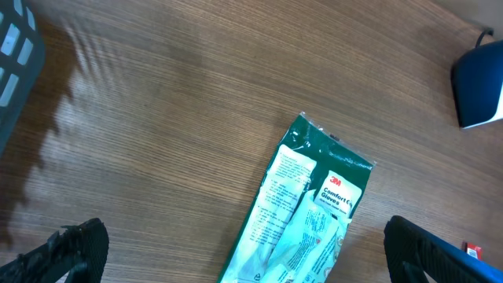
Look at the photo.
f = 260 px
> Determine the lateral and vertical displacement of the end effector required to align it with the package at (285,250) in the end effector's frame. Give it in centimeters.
Move the gripper 3.8 cm to the right and 16.0 cm down.
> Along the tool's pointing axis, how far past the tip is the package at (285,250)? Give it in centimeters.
About 13.0 cm, forward only.
